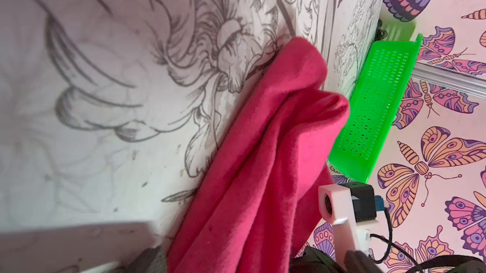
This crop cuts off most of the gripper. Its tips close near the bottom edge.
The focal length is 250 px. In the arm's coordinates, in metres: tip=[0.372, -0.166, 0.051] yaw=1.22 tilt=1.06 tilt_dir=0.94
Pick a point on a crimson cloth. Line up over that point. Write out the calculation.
Crimson cloth: at (251, 193)
Spot straight below the gripper: (216, 236)
Gap right in the image ≈ 0.022 m
Gap up in the image ≈ 0.004 m
Image right, in the arm's axes = (cos(yaw), sin(yaw)) = (cos(1.22), sin(1.22)) = (0.344, 0.939)
Image up, in the arm's axes = (-sin(yaw), cos(yaw)) = (-0.939, 0.344)
Move = gap right * image right + gap up * image up = 0.022 * (0.344, 0.939) + 0.004 * (-0.939, 0.344) = (0.004, 0.022) m
New position = tip + move = (0.372, -0.166) + (0.004, 0.022) = (0.376, -0.144) m
Length of the move = sqrt(0.004^2 + 0.022^2) = 0.022 m
Lined up before the move (within 0.02 m)? 0.022 >= 0.02, so no
